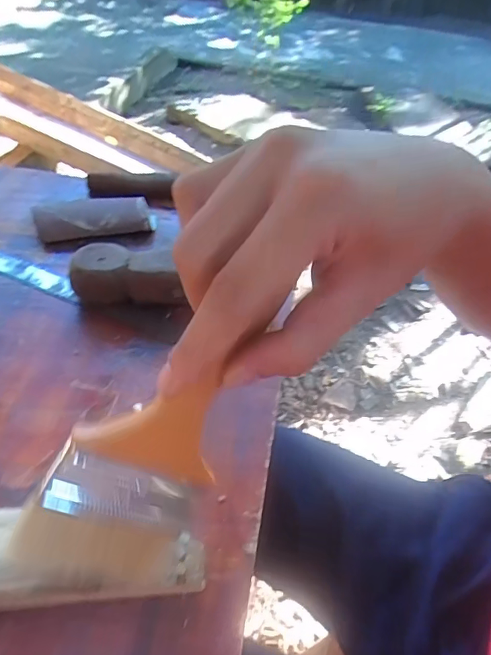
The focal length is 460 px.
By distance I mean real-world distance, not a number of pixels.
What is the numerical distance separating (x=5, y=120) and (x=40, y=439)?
269.8cm

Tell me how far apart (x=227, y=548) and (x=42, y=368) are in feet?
0.600

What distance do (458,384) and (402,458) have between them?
1.386ft

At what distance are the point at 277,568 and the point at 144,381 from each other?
0.845 ft

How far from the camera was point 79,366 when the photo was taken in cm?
33.2

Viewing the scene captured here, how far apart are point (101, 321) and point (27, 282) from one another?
3.52 inches

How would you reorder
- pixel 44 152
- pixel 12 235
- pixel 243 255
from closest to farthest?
pixel 243 255 → pixel 12 235 → pixel 44 152

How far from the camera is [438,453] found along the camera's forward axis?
1.362 metres

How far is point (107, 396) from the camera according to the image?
31.3cm

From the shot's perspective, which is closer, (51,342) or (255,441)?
(255,441)

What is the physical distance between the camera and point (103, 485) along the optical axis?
185mm

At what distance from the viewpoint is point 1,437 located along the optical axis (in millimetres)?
289

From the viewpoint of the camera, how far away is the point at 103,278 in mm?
351

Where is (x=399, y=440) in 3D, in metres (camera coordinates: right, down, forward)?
(0.465, 0.339, 1.388)

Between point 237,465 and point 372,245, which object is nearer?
point 372,245

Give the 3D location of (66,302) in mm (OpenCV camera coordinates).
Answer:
(-145, -20, 373)

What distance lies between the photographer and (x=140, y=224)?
43.3 cm

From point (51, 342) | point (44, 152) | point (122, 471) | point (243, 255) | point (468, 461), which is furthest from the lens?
point (44, 152)

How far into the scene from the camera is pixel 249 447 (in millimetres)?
291

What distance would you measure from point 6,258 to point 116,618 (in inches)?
12.48

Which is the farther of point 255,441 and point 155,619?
point 255,441

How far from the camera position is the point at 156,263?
360mm

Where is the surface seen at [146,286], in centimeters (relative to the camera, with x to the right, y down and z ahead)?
(-7.7, -3.2, 35.9)
